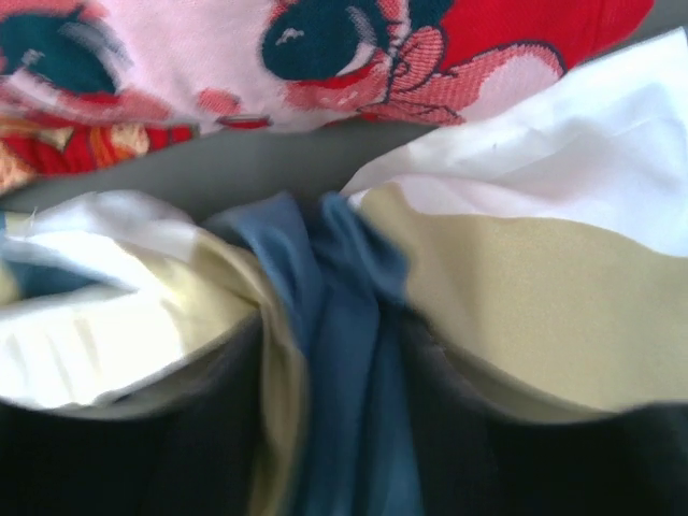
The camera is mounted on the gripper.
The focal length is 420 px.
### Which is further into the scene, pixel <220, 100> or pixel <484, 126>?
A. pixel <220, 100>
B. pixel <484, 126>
B.

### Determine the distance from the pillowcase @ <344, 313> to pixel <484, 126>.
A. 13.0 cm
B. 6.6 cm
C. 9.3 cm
A.

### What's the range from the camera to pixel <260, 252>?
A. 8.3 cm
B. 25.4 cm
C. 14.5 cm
C.

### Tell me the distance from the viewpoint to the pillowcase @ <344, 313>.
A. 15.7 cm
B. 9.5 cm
A.

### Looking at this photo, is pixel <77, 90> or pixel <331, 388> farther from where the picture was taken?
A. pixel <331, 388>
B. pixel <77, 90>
B.

